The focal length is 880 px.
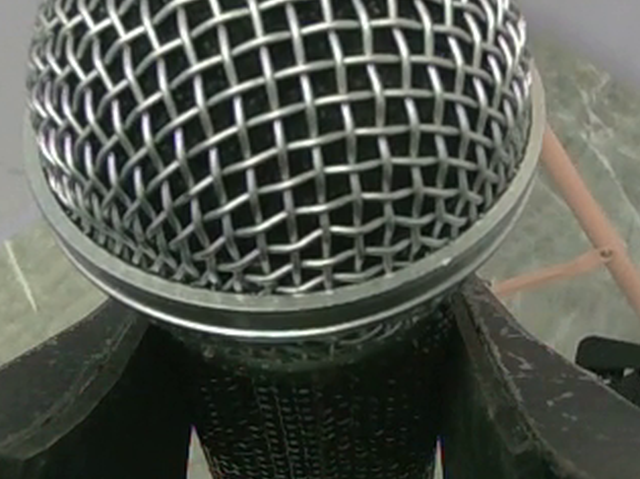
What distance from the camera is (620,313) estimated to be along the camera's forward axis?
2.005 feet

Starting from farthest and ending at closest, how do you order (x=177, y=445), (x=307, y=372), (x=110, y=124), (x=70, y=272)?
(x=70, y=272)
(x=177, y=445)
(x=307, y=372)
(x=110, y=124)

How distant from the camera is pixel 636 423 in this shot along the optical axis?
0.270ft

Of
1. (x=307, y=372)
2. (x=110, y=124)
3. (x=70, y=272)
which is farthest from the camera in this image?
(x=70, y=272)

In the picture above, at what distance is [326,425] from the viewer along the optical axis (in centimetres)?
11.2

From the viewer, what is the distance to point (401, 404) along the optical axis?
11.5cm

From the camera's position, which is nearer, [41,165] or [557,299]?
[41,165]

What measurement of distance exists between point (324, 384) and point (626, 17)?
752mm

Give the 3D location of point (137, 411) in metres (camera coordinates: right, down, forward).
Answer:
(-0.021, 0.020, 0.104)

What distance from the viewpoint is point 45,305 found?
59.1 centimetres

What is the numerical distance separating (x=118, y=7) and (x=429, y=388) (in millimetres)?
67

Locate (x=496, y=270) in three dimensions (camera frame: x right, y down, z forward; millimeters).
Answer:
(127, 22, 629)

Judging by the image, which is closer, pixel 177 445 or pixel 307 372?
pixel 307 372

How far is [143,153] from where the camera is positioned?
77mm

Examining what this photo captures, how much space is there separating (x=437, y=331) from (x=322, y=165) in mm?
43

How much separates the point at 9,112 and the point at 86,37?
521 millimetres

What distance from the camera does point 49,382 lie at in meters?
0.093

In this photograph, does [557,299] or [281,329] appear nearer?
[281,329]

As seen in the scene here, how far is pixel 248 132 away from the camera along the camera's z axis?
0.246 ft

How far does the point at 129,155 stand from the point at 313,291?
0.021 meters

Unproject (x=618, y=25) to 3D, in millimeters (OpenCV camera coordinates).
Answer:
(274, -196, 779)

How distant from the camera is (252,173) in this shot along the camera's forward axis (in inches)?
3.00

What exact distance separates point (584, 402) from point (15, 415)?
5.4 cm
